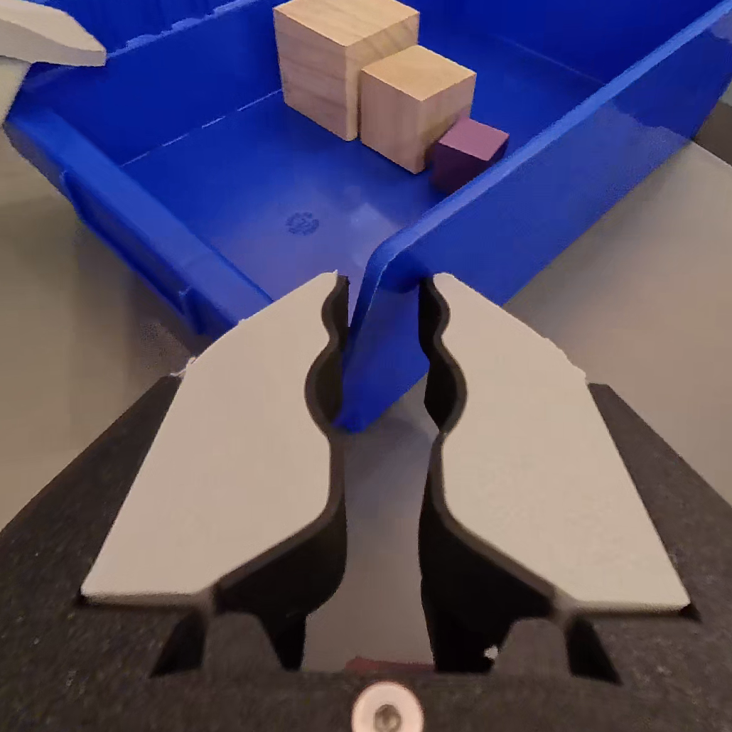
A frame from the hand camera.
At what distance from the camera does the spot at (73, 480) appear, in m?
About 0.078 m.
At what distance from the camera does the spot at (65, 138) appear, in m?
About 0.202 m.
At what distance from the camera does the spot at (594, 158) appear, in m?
About 0.179 m.
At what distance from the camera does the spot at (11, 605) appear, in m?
About 0.065 m.
